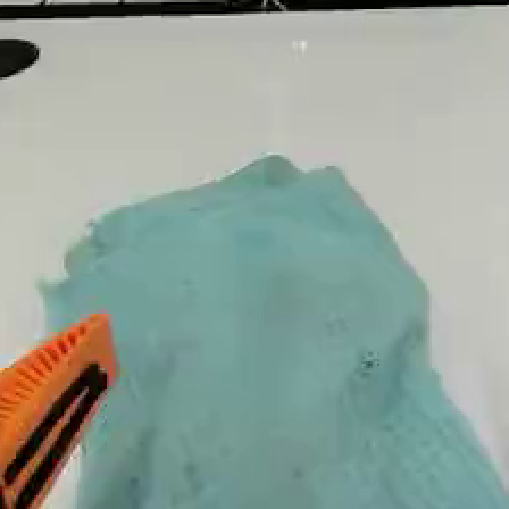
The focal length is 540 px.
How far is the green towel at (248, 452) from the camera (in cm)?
21.6
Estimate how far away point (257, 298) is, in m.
0.27
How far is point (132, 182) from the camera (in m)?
0.37
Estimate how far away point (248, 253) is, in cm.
29.3
